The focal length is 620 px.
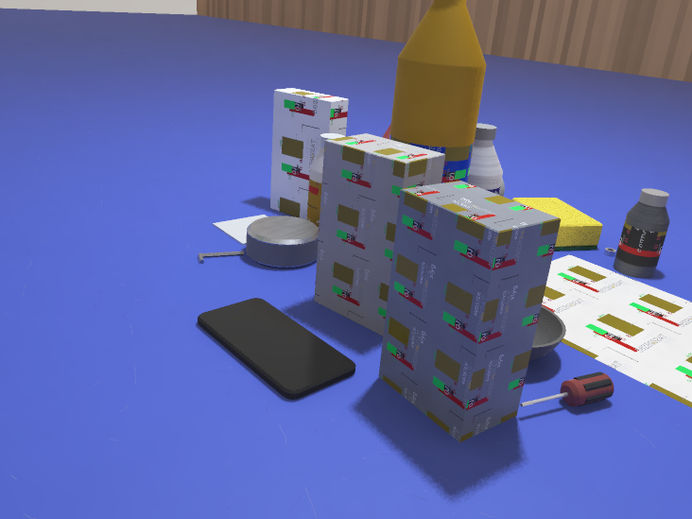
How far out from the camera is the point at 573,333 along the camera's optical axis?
604 millimetres

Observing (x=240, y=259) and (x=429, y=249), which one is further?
(x=240, y=259)

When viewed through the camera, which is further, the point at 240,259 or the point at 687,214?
the point at 687,214

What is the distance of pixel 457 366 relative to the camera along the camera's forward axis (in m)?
0.429

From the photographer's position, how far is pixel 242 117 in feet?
4.736

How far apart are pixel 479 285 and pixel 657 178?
0.987 meters

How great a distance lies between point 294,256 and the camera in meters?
0.681

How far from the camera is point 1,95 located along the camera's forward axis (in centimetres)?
145.8

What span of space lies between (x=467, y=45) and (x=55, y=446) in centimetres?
48.0

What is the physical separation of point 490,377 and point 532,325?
0.048m

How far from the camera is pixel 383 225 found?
0.536 meters

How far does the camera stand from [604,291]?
70.0 cm

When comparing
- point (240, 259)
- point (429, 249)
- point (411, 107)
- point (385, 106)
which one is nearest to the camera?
point (429, 249)

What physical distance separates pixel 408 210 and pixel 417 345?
0.331ft

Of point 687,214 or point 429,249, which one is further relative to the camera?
point 687,214

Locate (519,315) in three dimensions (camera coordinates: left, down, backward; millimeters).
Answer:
(-119, 38, -425)

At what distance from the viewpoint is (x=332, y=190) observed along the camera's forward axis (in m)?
0.567

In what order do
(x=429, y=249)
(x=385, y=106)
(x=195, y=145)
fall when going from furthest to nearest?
(x=385, y=106)
(x=195, y=145)
(x=429, y=249)

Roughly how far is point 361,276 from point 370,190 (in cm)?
8.2

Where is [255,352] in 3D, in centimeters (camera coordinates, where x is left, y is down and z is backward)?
(7.5, 7.7, -51.4)

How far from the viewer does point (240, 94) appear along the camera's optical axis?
1749mm

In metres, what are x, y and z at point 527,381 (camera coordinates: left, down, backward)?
(-0.152, 0.102, -0.521)

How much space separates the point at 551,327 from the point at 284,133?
433 mm
